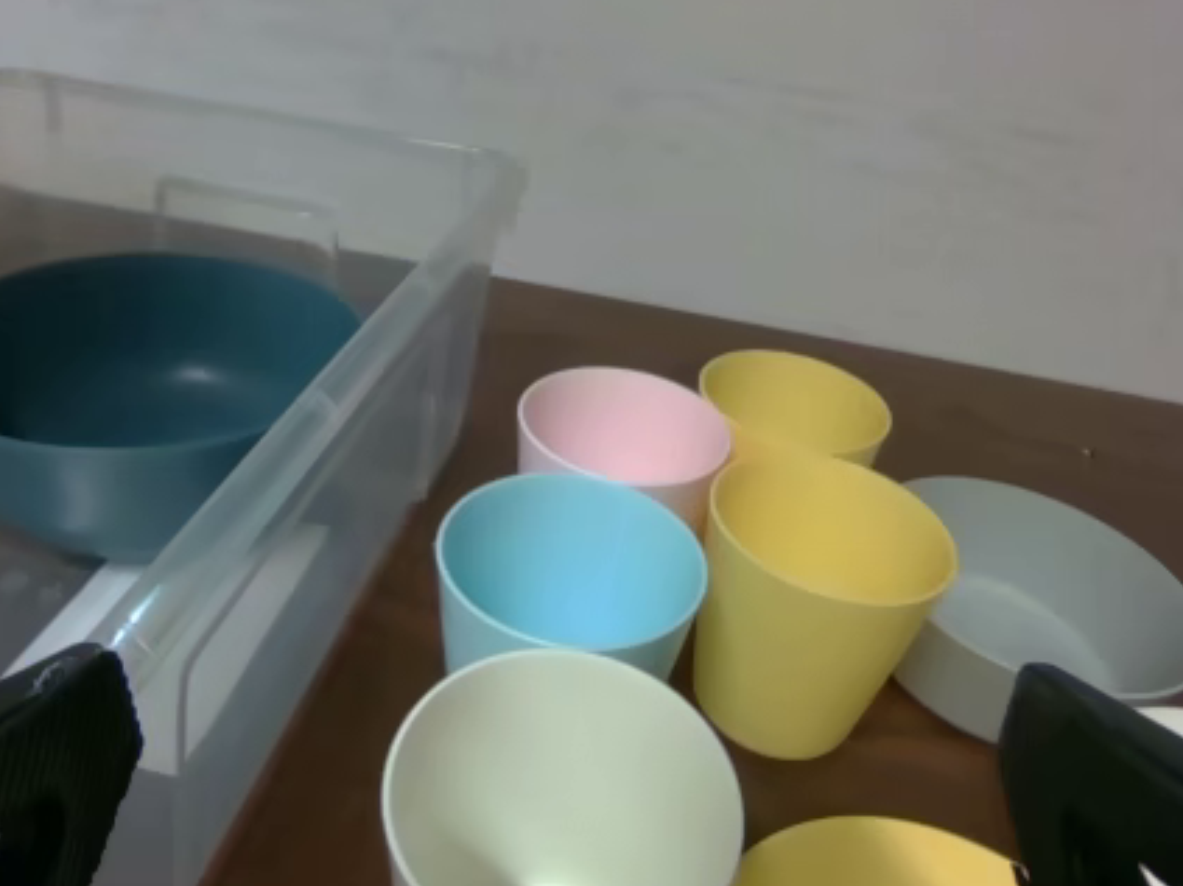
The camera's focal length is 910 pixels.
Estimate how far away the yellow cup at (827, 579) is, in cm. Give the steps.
Real size ≈ 10.0 cm
Opposite edges: (805, 758), (842, 461)
Size in pixels = √((842 - 805)² + (758 - 461)²) = 299 px
Distance = focal length · real size / size in pixels = 910 · 10.0 / 299 = 30.4 cm
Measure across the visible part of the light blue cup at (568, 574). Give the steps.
Real size ≈ 7.7 cm
Opposite edges: (439, 569), (707, 580)
Size in pixels = √((707 - 439)² + (580 - 569)²) = 268 px
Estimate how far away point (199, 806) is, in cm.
22.6
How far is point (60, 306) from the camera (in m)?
0.393
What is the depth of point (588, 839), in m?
0.239
